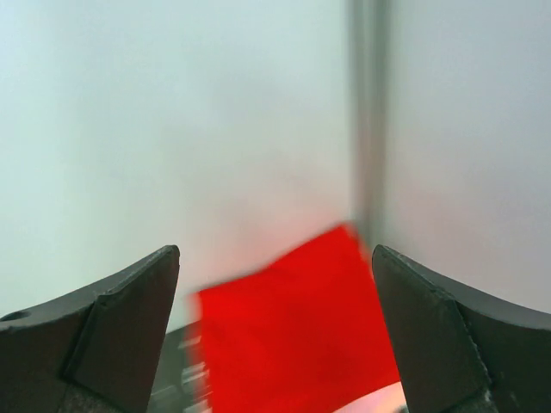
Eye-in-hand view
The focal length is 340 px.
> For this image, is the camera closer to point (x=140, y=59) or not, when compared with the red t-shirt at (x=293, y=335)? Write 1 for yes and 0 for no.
1
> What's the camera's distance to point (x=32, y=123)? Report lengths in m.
0.25 metres
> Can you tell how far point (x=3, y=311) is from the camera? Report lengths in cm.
39 centimetres
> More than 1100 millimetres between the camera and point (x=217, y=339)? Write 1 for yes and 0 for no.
0
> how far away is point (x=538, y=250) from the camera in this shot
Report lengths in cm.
22 centimetres
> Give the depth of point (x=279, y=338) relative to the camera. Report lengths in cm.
43 centimetres
